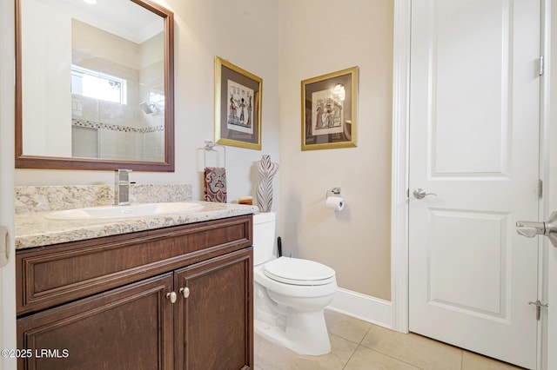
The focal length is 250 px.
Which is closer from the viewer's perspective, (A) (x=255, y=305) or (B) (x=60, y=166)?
(B) (x=60, y=166)

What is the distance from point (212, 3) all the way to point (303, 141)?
3.91 feet

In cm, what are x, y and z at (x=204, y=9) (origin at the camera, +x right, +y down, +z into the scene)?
(-49, -117, 164)

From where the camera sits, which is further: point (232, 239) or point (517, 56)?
point (517, 56)

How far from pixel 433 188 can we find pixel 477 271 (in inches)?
20.9

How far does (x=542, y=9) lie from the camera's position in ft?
4.16

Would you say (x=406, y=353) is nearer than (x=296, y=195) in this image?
Yes

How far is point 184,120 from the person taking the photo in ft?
5.04

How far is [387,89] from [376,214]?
0.90 m

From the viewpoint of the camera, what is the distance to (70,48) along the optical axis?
1099mm

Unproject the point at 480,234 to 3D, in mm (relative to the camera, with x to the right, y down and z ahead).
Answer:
(1186, 288, 1444)

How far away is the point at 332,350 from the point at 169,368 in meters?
1.02

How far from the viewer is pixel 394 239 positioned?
169 centimetres

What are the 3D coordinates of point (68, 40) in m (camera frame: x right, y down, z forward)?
(-0.93, -0.64, 1.09)

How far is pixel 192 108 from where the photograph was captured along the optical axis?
158cm

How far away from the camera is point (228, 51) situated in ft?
5.93

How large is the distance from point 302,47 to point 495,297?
226cm

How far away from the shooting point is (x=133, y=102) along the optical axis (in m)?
1.32

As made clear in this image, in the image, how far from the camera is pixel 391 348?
150 centimetres

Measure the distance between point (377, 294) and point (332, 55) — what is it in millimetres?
1895

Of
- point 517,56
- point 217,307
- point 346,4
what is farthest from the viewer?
point 346,4

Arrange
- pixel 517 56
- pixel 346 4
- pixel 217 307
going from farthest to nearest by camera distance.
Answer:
pixel 346 4, pixel 517 56, pixel 217 307

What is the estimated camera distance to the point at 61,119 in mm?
1083
